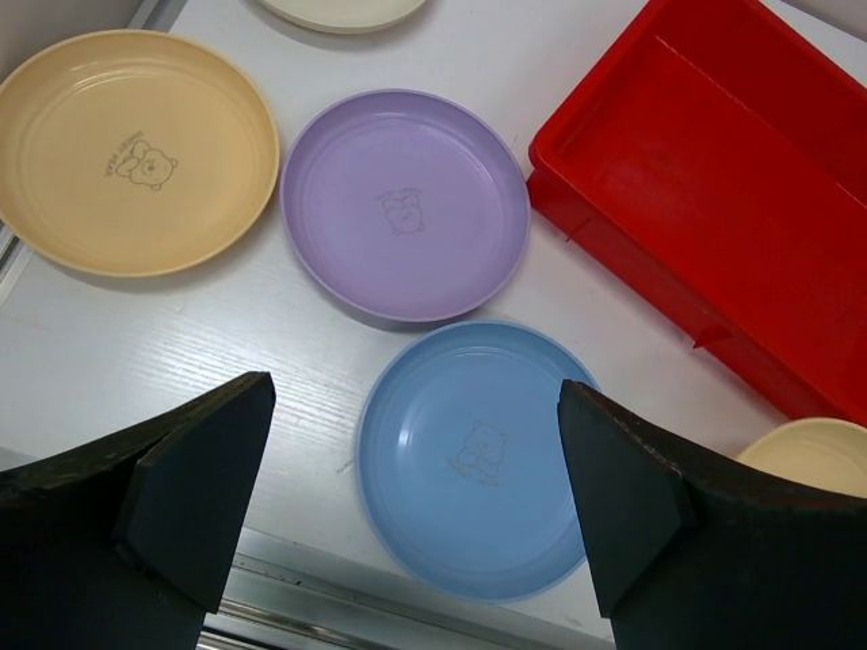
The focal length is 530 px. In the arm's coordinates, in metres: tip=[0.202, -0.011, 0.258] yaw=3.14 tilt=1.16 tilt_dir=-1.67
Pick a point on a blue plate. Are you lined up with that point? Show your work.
Blue plate: at (474, 454)
Spot straight below the gripper: (349, 441)
Error right in the picture ~ 0.095 m
Error up in the picture ~ -0.007 m
Picture right, in the arm's axes = (cos(yaw), sin(yaw)) = (cos(3.14), sin(3.14)) = (-1.000, 0.002)
Picture up, in the arm's axes = (-sin(yaw), cos(yaw)) = (-0.002, -1.000)
Move = error right * picture right + error up * picture up = 0.095 * (-1.000, 0.002) + (-0.007) * (-0.002, -1.000) = (-0.095, 0.007) m
New position = tip + move = (0.202, -0.011) + (-0.095, 0.007) = (0.107, -0.004) m
Distance to move = sqrt((-0.095)**2 + 0.007**2) = 0.095 m
Lined up (within 0.02 m)? 0.095 >= 0.02, so no
